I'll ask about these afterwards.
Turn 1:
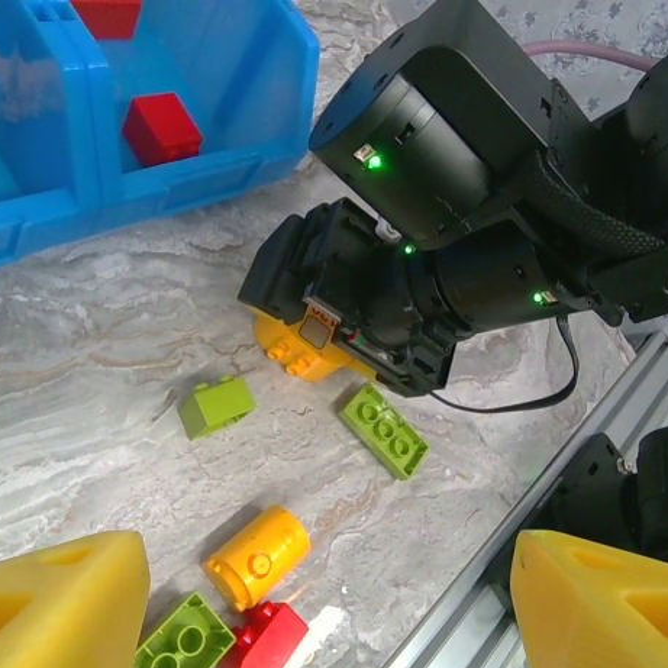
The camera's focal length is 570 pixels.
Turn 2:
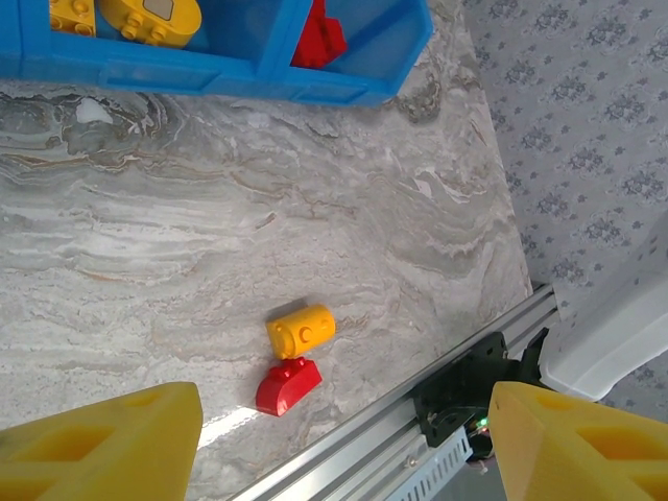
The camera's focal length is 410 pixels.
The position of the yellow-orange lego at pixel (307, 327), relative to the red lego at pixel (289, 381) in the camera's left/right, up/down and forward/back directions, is 0.01 m to the right, 0.04 m up and 0.02 m forward.
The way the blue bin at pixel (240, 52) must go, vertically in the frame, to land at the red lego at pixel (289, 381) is down.
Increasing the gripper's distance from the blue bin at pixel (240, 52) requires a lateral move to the right.
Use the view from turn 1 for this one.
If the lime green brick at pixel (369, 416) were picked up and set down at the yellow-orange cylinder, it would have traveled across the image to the left.
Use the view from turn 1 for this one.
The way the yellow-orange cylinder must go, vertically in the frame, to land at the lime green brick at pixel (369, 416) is up.
